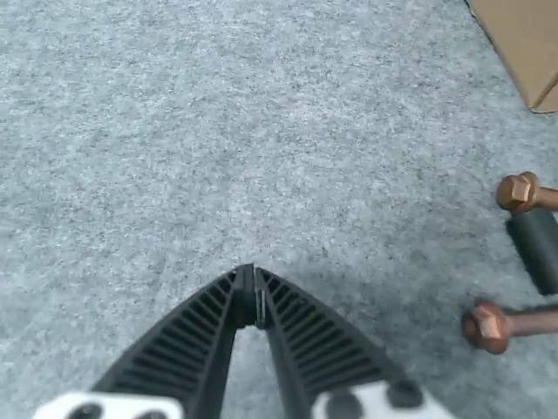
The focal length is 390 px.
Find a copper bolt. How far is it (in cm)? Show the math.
Position in the image: (489, 327)
Edge pixels: (462, 325), (547, 333)
Apparent size = sqrt((547 - 462)^2 + (333 - 325)^2) = 85 px
Actual size ≈ 3.3 cm
Depth = focal length * actual size / apparent size = 390 * 3.3 / 85 = 15.1 cm
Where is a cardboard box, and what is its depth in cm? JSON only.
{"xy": [520, 26], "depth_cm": 20.8}
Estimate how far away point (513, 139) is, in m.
0.207
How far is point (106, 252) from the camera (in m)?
0.186
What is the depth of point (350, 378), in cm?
8.0
